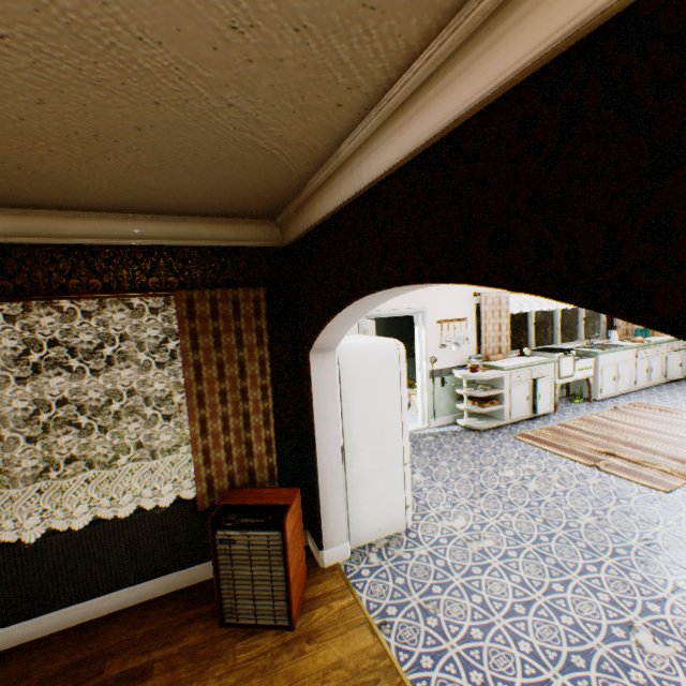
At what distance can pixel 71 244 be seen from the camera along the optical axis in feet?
8.45

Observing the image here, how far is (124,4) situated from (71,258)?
7.48 feet

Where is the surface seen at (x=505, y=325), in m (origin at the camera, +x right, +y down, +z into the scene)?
(3.33, -0.36, 7.04)

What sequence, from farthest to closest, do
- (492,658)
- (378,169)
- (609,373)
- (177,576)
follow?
(609,373) > (177,576) > (492,658) > (378,169)

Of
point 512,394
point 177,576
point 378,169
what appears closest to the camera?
point 378,169

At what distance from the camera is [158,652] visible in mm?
2488

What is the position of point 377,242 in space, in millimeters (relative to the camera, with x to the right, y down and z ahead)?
(174, -500, 1713)

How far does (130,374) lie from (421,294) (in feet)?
15.9

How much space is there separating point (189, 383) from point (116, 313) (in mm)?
811

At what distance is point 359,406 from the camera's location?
3344 mm

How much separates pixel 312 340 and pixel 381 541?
2255 mm

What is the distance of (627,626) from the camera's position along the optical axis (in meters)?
2.47

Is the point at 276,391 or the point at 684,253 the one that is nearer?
the point at 684,253

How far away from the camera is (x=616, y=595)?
2727 millimetres

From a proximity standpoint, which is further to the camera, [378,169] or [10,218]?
[10,218]

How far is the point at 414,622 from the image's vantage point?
2.60 meters

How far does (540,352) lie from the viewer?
7184 mm

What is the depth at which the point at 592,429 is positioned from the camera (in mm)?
5980

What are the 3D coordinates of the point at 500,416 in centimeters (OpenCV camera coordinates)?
(295, 138, 645)

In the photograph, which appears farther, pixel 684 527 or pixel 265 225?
pixel 684 527

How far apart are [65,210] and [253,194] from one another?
4.49ft

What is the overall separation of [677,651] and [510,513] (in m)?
1.59

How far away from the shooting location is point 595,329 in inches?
888
